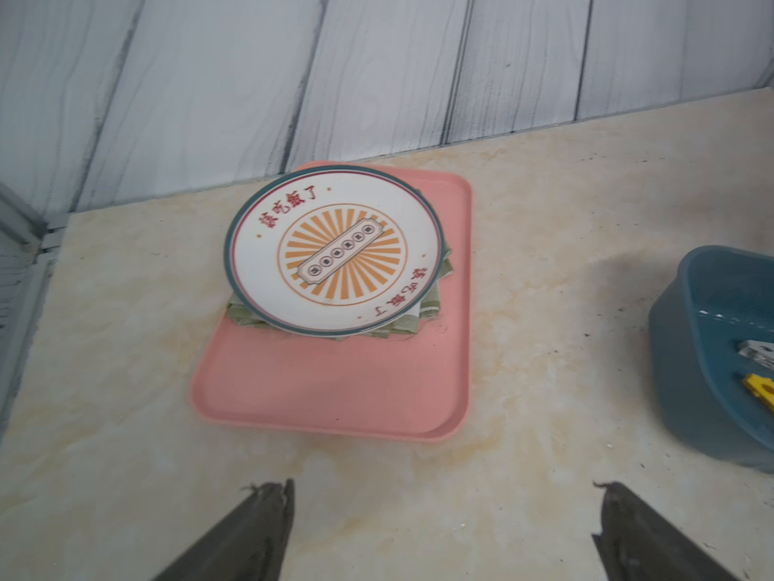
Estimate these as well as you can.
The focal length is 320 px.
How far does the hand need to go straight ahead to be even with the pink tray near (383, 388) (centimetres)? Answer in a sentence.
The fingertips would come level with the pink tray near (383, 388) after a forward move of 14.7 centimetres.

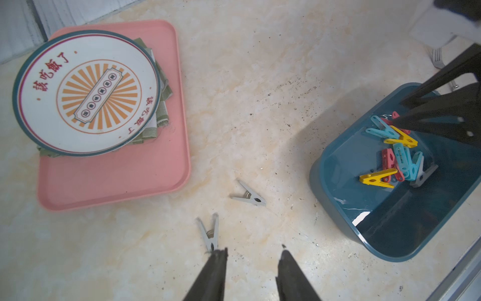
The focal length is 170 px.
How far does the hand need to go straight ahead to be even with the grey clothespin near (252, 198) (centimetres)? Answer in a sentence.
The fingertips would come level with the grey clothespin near (252, 198) after a forward move of 14.5 centimetres.

